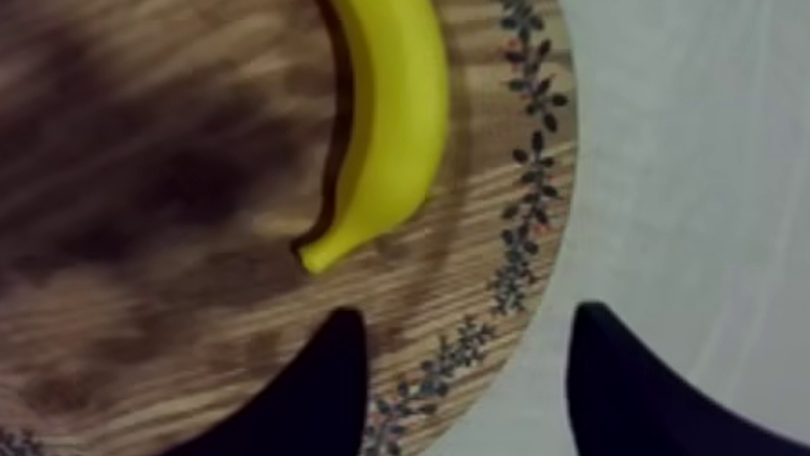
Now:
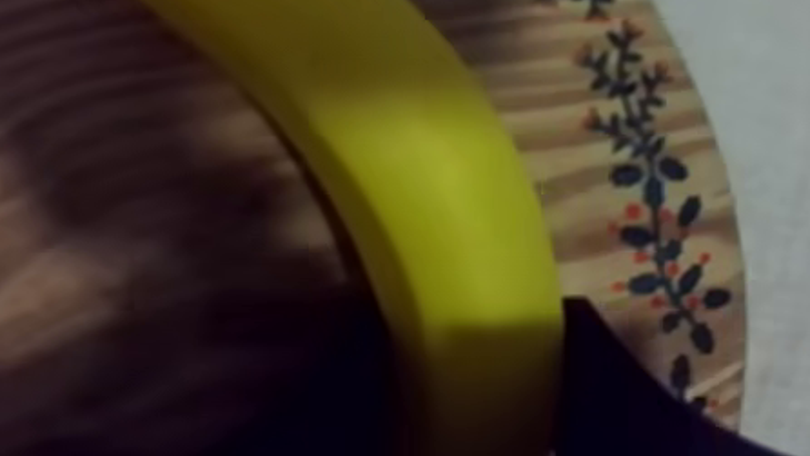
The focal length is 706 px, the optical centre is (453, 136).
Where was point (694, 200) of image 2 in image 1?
[548, 41]
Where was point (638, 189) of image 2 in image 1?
[515, 32]
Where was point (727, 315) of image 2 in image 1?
[566, 110]
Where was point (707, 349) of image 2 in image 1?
[553, 129]
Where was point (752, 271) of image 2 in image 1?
[585, 94]
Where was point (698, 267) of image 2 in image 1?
[548, 80]
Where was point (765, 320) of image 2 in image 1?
[594, 126]
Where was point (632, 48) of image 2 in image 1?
out of view
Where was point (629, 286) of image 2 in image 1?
[508, 84]
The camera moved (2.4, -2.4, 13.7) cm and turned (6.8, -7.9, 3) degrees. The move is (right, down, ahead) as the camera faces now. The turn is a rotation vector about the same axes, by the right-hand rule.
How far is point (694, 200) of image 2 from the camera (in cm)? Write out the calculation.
Same point in image 1: (548, 41)
Lens distortion: too large to triangulate
Estimated depth ≈ 16.3 cm
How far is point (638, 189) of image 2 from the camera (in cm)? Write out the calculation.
Same point in image 1: (515, 32)
Lens distortion: small
With the camera's turn undone = (515, 32) rotated by (-6.8, 7.9, -3) degrees = (610, 110)
Shift in y = 110 - 189 = -79 px
Pixels from centre = 110 - 136 = -26 px
Depth = (focal length · move down - pixels from centre · move ahead) / shift = (706 · (-2.4) - (-26) · 13.7) / (-79) = (-1694.4 - (-356.2)) / (-79) = -1338.2 / (-79) = 16.9 cm
